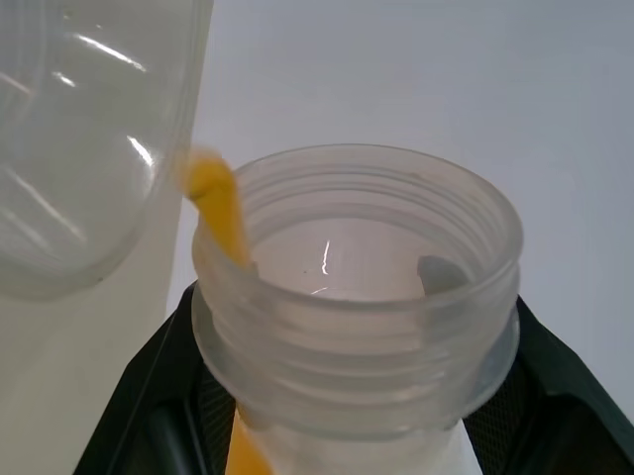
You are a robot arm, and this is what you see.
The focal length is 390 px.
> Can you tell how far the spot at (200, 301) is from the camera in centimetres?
7.2cm
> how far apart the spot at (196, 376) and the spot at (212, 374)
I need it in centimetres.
0.3cm
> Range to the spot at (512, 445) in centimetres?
6.6cm
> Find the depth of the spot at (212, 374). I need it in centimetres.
6.6cm
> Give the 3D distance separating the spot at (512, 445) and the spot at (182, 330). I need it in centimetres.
6.1cm
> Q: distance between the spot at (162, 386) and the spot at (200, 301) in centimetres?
1.6cm
